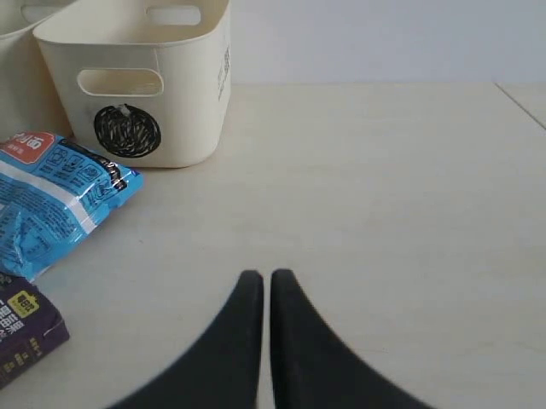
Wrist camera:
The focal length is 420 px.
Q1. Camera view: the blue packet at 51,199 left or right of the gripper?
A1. left

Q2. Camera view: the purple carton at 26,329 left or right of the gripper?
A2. left

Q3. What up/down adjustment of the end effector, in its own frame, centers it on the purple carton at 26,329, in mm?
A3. 112 millimetres down

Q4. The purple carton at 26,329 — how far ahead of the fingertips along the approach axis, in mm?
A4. roughly 127 millimetres

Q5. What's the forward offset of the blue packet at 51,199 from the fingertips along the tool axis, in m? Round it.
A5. roughly 0.23 metres

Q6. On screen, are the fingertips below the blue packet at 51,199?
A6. yes

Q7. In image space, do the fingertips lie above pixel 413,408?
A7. yes

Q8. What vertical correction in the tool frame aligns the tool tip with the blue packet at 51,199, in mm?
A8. 61 millimetres down

